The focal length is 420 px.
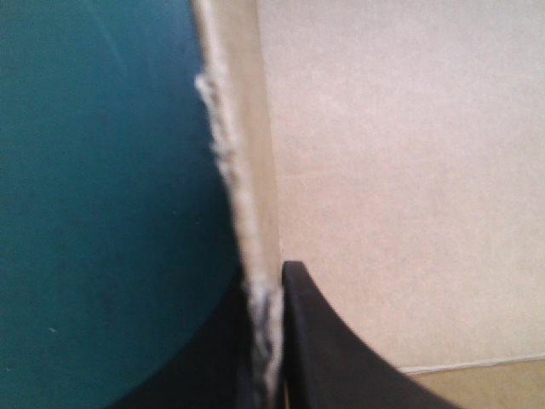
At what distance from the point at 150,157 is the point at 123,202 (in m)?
0.02

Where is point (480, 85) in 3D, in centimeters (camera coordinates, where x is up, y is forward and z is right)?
(3.6, 15.8, 7.9)

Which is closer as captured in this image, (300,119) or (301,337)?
(301,337)

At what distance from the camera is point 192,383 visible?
6.4cm

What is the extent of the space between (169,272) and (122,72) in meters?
0.09

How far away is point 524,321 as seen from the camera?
0.18 metres

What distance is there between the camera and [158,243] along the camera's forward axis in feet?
0.59

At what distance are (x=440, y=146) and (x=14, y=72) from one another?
0.550 ft

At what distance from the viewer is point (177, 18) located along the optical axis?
0.16 metres

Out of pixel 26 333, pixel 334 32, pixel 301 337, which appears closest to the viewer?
pixel 301 337

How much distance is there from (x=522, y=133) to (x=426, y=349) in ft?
0.32

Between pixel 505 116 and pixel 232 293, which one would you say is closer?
pixel 232 293

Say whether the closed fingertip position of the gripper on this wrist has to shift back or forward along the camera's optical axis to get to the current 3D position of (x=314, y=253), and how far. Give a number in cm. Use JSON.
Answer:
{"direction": "forward", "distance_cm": 5.2}

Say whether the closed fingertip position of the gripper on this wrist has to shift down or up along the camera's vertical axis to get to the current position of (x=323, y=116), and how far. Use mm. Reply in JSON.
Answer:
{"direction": "up", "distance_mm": 57}

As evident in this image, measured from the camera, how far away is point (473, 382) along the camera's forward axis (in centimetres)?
18.2

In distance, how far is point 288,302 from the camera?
95 mm

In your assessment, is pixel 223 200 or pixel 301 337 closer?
pixel 301 337

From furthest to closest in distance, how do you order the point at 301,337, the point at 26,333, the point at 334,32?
1. the point at 26,333
2. the point at 334,32
3. the point at 301,337

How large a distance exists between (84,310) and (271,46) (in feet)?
0.45

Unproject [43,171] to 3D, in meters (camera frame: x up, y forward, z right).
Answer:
(0.005, 0.172, -0.092)

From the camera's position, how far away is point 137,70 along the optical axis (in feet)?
0.54

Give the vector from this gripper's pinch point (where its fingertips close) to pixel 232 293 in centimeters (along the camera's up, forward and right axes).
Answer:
(0.6, -2.3, -1.0)

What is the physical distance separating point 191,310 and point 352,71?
12.0 centimetres

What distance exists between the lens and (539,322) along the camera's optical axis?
18.0 centimetres

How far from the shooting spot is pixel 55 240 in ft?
0.58

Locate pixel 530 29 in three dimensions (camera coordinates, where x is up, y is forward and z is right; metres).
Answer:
(0.056, 0.156, 0.095)

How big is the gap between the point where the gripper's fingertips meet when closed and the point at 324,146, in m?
0.07
